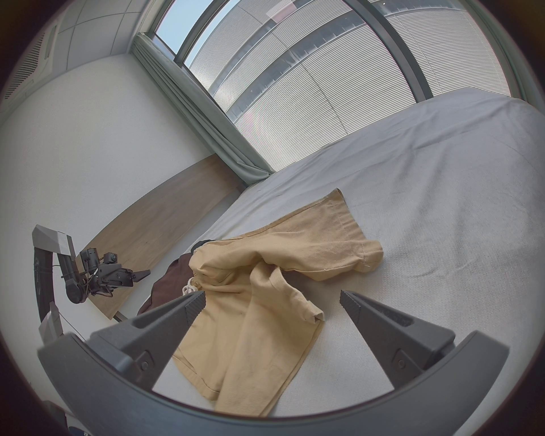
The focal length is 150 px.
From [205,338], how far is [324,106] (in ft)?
4.217

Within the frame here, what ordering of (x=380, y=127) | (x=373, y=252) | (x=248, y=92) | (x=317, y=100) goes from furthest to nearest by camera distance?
(x=248, y=92)
(x=317, y=100)
(x=380, y=127)
(x=373, y=252)

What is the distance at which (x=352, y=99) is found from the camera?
74.4 cm

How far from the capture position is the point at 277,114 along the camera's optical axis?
3.289 feet

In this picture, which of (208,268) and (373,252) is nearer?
(373,252)

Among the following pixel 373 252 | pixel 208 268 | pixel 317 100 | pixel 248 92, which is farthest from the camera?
pixel 248 92

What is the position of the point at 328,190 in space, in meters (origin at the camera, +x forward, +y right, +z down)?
(0.360, 0.148, -0.073)

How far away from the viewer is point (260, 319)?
0.156m

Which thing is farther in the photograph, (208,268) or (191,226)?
(191,226)

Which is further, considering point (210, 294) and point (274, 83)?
point (274, 83)

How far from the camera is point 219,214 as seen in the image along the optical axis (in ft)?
3.834

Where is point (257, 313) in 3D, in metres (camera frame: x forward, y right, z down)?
(0.163, -0.017, 0.119)

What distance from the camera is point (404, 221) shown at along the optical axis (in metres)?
0.150

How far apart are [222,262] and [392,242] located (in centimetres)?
24.8

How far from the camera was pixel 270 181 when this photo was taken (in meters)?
1.019

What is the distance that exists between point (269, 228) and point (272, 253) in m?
0.221

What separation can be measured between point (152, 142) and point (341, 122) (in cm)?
145.9

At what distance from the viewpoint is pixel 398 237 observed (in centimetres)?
14.2

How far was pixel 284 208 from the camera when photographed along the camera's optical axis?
447mm

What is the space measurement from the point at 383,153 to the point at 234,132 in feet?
3.700

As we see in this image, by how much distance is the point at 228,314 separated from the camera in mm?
207

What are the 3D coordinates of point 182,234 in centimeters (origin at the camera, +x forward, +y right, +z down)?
(92.1, -61.4, 10.7)

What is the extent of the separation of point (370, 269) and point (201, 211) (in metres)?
1.143
